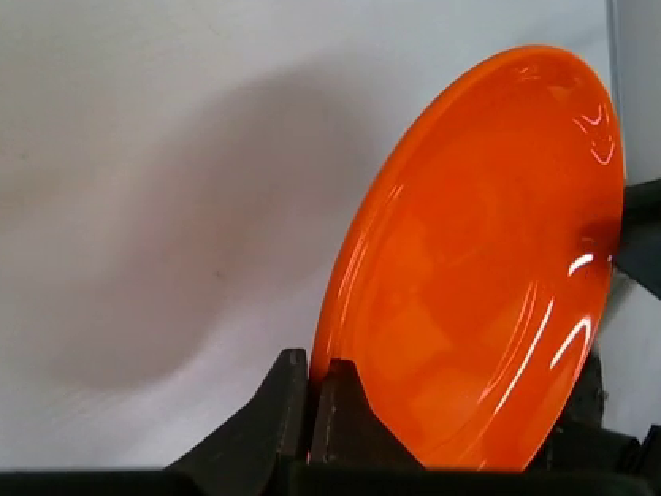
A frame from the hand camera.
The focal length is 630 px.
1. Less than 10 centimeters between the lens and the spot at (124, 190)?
No
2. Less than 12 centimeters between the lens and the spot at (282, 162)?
No
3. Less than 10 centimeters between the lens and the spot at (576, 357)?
No
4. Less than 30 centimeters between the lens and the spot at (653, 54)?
No
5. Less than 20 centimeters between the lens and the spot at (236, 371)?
No
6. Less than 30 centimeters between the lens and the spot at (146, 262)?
Yes
